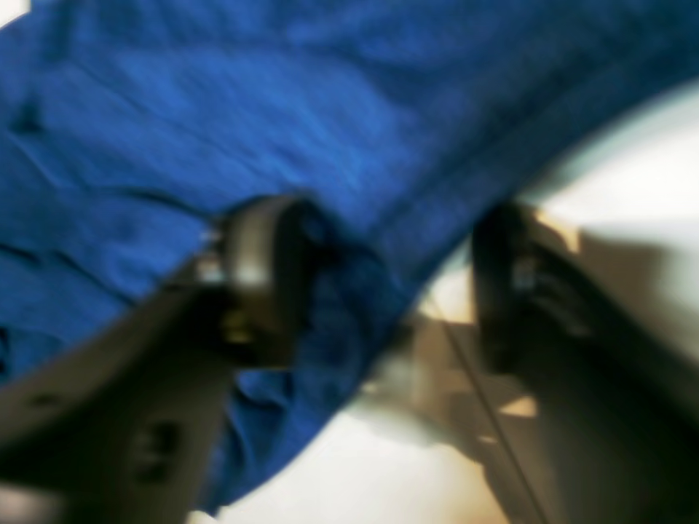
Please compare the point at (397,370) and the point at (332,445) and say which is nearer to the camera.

The point at (397,370)

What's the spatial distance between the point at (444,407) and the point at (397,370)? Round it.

2 cm

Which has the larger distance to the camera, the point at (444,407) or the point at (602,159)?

The point at (444,407)

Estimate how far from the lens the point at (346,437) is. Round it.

16 cm

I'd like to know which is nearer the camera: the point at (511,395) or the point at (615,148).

The point at (615,148)

